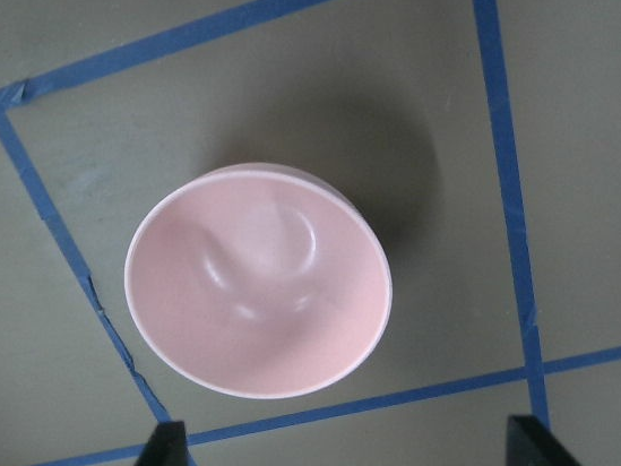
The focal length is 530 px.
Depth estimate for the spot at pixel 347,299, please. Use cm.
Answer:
26.8 centimeters
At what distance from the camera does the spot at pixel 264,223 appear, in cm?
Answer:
27.3 centimeters
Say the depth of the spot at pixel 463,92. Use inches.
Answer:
9.7 inches
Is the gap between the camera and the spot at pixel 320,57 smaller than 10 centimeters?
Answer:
no
